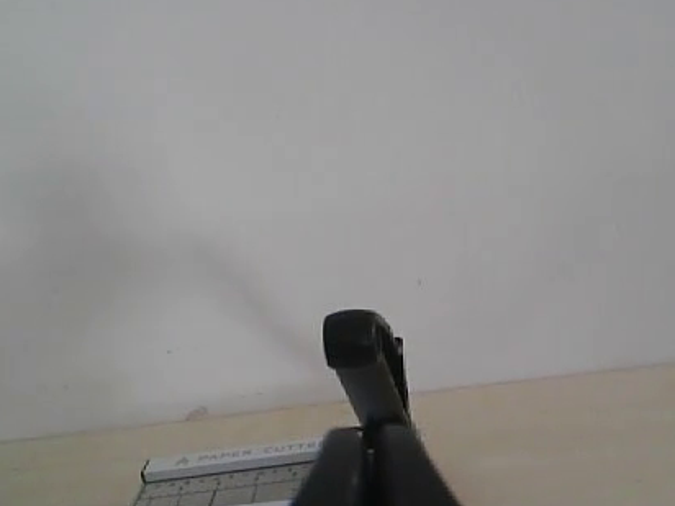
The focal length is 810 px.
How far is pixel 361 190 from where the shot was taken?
634mm

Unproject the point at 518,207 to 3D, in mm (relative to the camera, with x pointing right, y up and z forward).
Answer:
(141, 36, 626)

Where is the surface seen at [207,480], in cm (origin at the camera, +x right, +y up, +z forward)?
(-8.6, -15.2, 54.1)

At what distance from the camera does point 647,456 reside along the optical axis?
53.8 cm

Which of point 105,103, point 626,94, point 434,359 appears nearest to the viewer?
point 626,94

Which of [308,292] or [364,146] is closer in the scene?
[364,146]

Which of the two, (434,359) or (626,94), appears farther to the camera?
(434,359)

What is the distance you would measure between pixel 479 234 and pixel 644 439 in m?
0.195

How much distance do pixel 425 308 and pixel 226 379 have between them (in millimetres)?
184

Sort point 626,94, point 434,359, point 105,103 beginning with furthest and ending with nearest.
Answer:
point 434,359 → point 105,103 → point 626,94

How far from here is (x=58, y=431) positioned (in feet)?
2.410

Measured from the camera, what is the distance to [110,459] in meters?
0.672

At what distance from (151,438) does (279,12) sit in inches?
14.49

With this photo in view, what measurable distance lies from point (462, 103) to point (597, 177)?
0.118m

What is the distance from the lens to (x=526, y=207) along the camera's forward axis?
0.625 m

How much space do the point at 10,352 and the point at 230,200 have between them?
0.796 ft

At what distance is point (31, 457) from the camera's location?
0.701 m

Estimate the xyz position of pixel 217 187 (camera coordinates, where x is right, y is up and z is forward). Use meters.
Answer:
(-0.095, 0.052, 0.645)

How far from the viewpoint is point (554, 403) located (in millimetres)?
627

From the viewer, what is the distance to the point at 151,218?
0.660 metres

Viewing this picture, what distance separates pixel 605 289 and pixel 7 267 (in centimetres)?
49.0

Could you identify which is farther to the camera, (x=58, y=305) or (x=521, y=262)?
(x=58, y=305)

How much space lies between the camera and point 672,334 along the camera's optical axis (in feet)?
2.125
